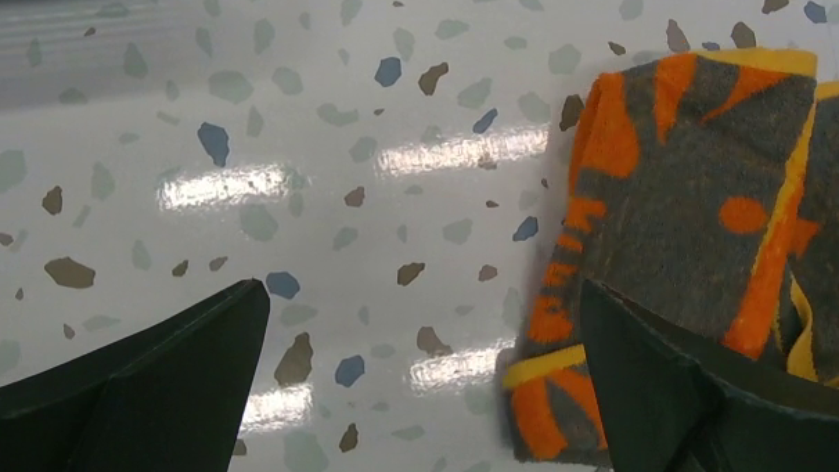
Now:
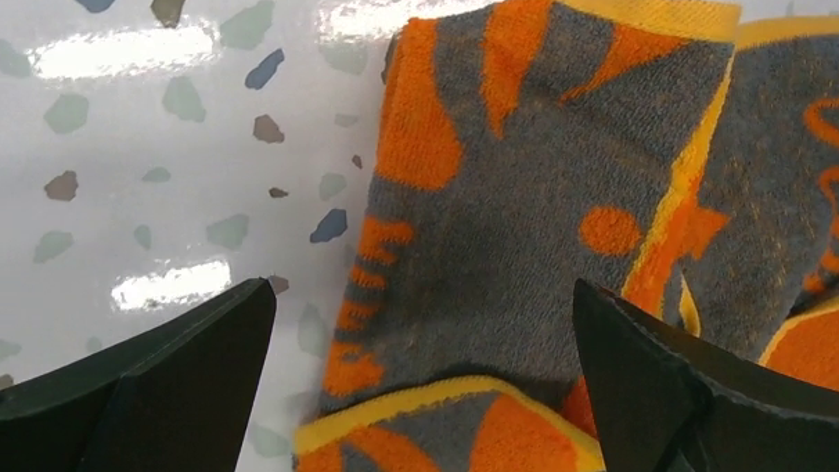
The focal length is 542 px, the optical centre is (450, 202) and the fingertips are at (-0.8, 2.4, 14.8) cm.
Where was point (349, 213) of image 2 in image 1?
[539, 220]
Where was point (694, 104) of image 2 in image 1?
[797, 118]
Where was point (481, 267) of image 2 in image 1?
[649, 241]
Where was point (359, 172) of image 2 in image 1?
[546, 190]
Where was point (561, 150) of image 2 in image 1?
[704, 156]
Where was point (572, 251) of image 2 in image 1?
[715, 230]
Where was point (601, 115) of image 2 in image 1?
[731, 130]
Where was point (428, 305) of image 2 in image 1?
[608, 270]
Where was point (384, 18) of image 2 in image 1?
[559, 89]
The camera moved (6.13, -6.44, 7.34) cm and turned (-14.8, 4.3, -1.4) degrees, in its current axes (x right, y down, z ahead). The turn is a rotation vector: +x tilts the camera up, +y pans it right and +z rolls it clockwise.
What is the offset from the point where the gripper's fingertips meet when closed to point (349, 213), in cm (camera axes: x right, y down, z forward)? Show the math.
Same point in image 1: (539, 220)
Lens distortion: small
Corrected for the turn = (539, 220) rotated by (14.8, -4.3, 1.4) degrees = (500, 80)
Shift in x = 500 - 349 = 151 px
Pixels from centre = 500 - 450 = 50 px
Depth = (focal length · move right - pixels from centre · move ahead) / shift = (542 · 6.13 - 50 · 7.34) / 151 = (3322.46 - 367) / 151 = 2955.46 / 151 = 19.6 cm
Right of the camera = (x - centre x) · depth / focal length = (349 - 450) · 19.6 / 542 = -3.7 cm
Down from the camera = (y - centre y) · depth / focal length = (213 - 202) · 19.6 / 542 = 0.4 cm
From the fingertips = (right, down, depth) - fingertips = (-3.7, 0.4, 19.6) - (-0.8, 2.4, 14.8) = (-2.9, -2.0, 4.8) cm
Between the fingers? no
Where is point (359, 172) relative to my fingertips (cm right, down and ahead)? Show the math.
Same point in image 1: (546, 190)
Lens distortion: small
Corrected for the turn = (546, 190) rotated by (14.8, -4.3, 1.4) degrees = (509, 49)
Shift in x = 509 - 359 = 150 px
Pixels from centre = 509 - 450 = 59 px
Depth = (focal length · move right - pixels from centre · move ahead) / shift = (542 · 6.13 - 59 · 7.34) / 150 = (3322.46 - 433.06) / 150 = 2889.4 / 150 = 19.3 cm
Right of the camera = (x - centre x) · depth / focal length = (359 - 450) · 19.3 / 542 = -3.2 cm
Down from the camera = (y - centre y) · depth / focal length = (172 - 202) · 19.3 / 542 = -1.1 cm
From the fingertips = (right, down, depth) - fingertips = (-3.2, -1.1, 19.3) - (-0.8, 2.4, 14.8) = (-2.4, -3.5, 4.5) cm
Between the fingers? no
